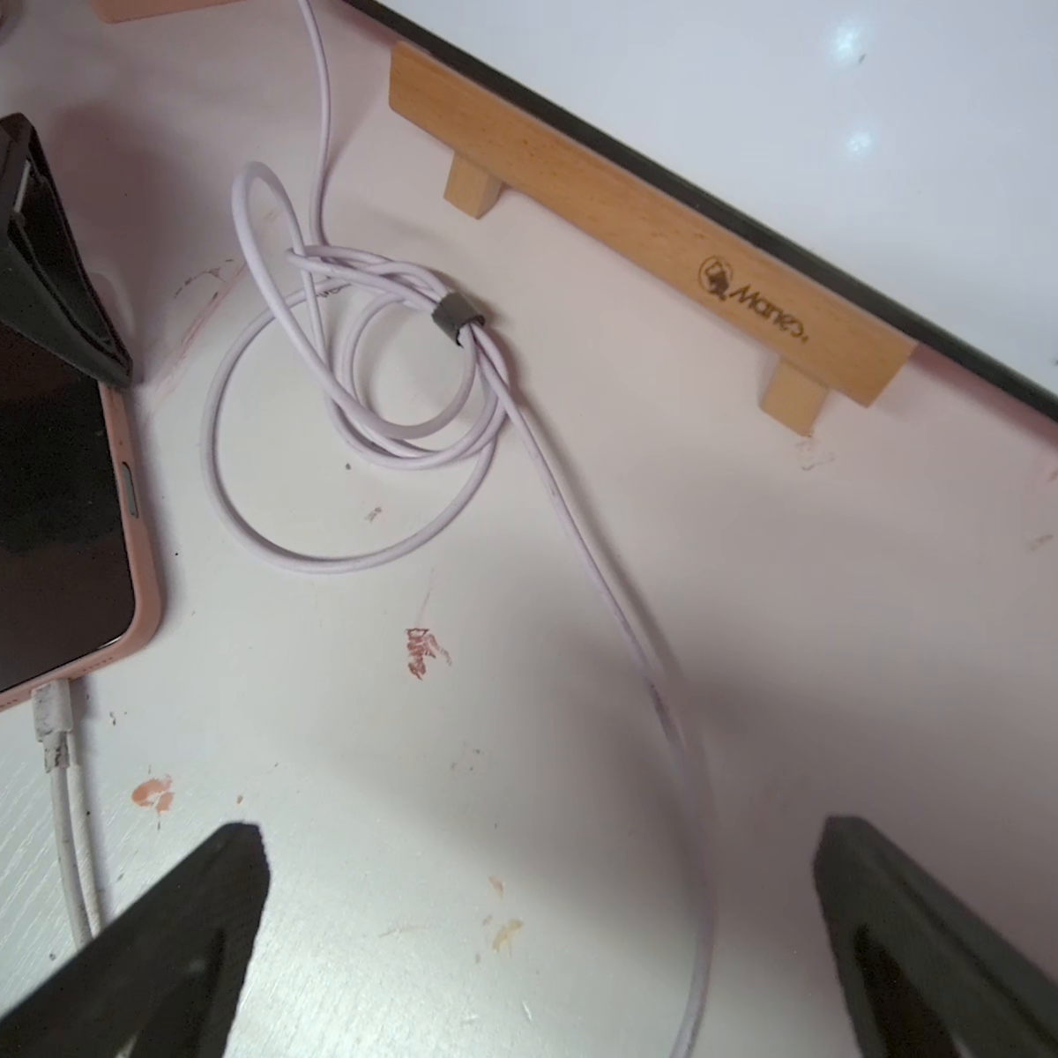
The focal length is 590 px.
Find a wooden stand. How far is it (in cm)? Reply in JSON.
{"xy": [639, 221], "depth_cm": 18.3}
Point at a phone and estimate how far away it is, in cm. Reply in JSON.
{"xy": [18, 513], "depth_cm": 21.2}
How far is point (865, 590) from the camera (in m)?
0.199
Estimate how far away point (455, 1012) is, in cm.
16.5
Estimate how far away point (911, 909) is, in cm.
7.3
